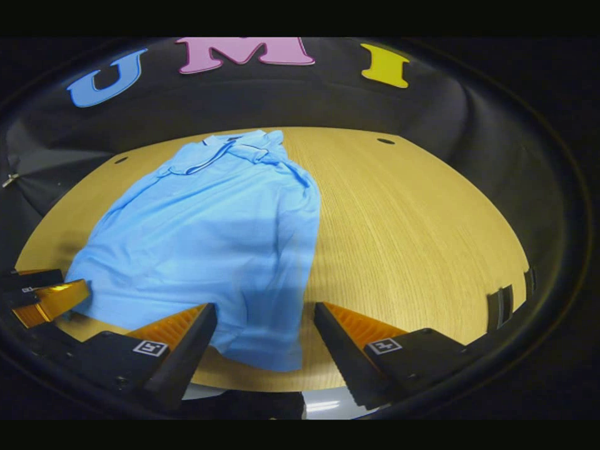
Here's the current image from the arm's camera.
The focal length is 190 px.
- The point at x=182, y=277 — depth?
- 0.159 meters
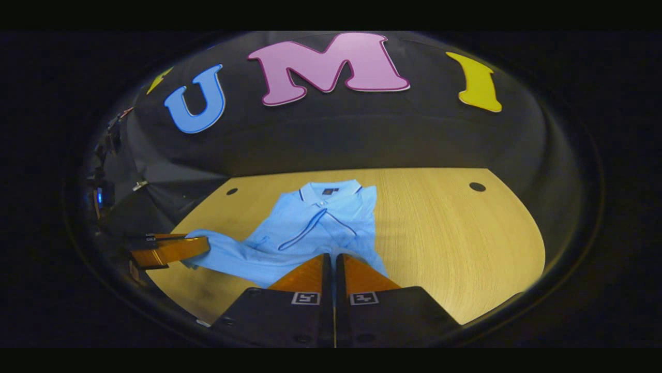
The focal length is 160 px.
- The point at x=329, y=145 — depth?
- 0.466 meters
